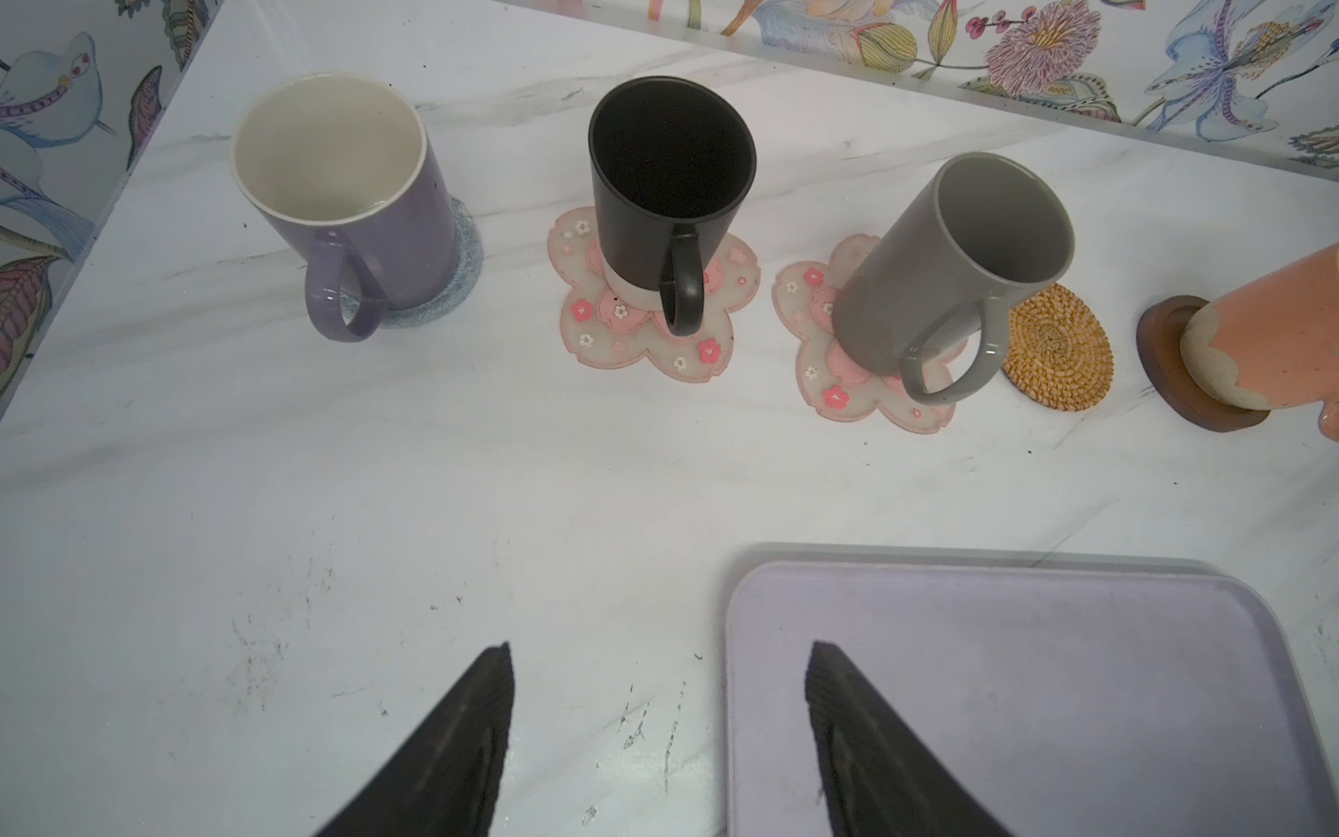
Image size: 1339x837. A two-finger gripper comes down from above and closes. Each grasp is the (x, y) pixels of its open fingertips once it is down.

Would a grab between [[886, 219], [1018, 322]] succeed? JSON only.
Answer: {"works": true}

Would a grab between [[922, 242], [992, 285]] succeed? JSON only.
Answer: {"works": false, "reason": "too_narrow"}

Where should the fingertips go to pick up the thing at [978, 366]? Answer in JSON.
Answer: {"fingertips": [[885, 225], [1023, 317]]}

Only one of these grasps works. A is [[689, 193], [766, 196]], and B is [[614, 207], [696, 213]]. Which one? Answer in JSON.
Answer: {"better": "A", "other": "too_narrow"}

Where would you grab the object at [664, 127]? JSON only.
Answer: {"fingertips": [[574, 186], [721, 262]]}

